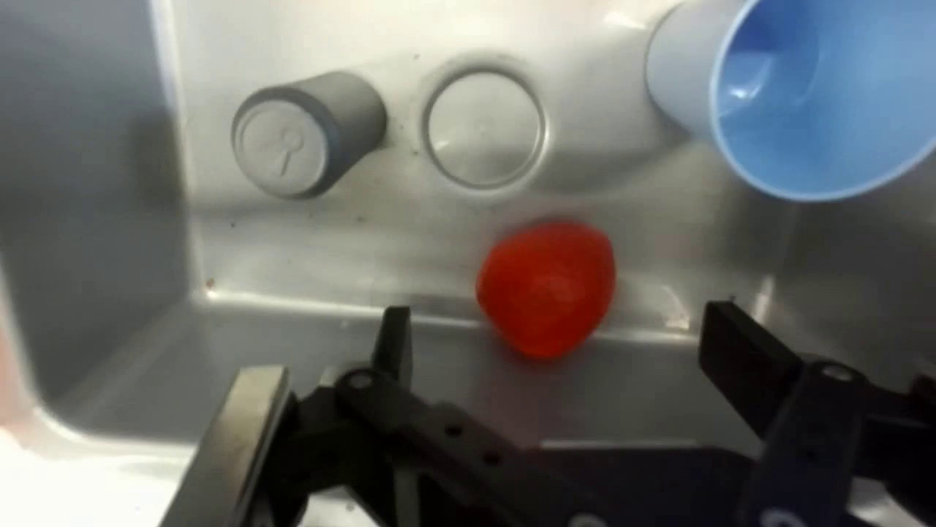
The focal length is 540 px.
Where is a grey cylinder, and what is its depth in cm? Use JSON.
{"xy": [314, 136], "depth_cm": 13.1}
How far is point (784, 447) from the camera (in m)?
0.086
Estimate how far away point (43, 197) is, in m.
0.142
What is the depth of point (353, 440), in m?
0.112
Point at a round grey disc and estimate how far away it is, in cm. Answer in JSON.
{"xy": [483, 127], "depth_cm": 18.2}
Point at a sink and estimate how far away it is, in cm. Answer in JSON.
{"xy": [80, 183], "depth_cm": 15.2}
